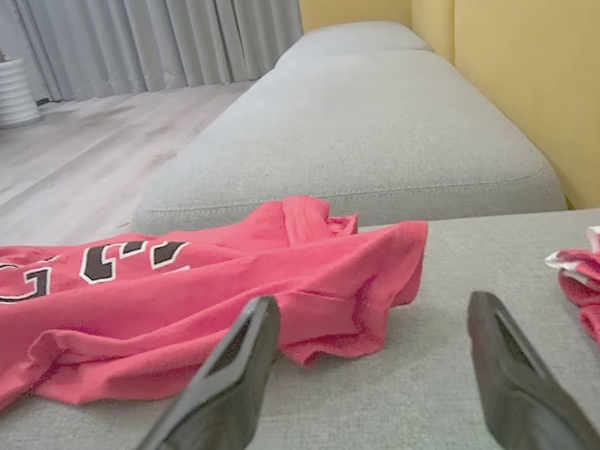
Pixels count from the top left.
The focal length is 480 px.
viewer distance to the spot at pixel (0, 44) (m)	3.27
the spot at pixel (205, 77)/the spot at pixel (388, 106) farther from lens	spot at pixel (205, 77)
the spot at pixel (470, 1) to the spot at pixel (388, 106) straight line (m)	0.61
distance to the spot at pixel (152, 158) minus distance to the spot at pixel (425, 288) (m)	1.82
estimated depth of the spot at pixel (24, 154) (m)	2.44
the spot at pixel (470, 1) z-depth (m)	1.18
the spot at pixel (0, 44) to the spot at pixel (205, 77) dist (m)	1.23
